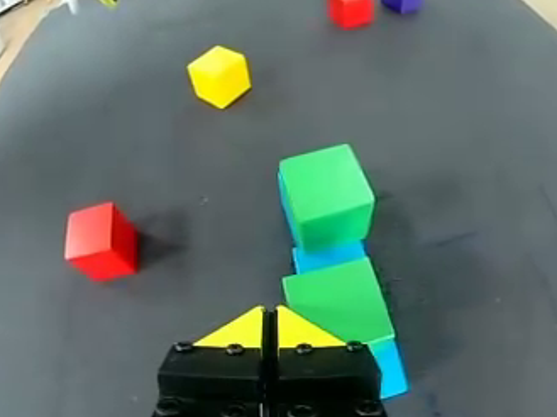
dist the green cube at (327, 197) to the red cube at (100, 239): 116 mm
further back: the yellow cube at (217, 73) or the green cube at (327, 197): The yellow cube
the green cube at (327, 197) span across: 33 mm
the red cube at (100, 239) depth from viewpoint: 164 mm
